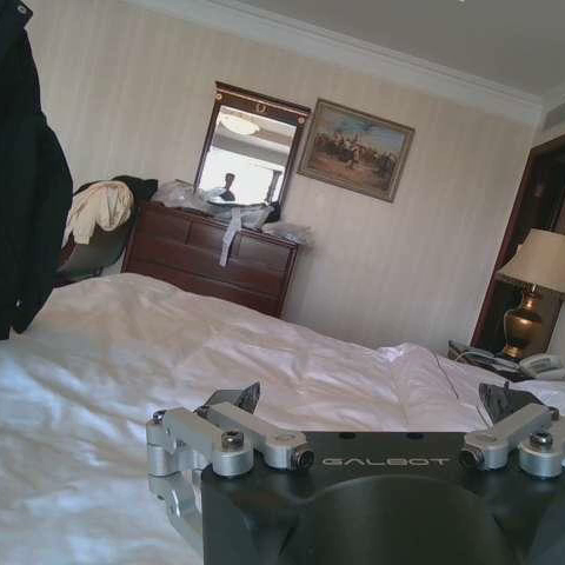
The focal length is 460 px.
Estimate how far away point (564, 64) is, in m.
3.081
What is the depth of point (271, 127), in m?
3.611
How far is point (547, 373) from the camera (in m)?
2.157
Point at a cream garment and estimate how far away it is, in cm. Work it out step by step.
Location: (102, 205)
Endpoints: (83, 192), (103, 229)
Span in pixels = √((103 - 83)² + (229 - 192)²) = 42 px
Real span ≈ 27.9 cm
Distance = focal length · real span / span in pixels = 460 · 27.9 / 42 = 305.6 cm
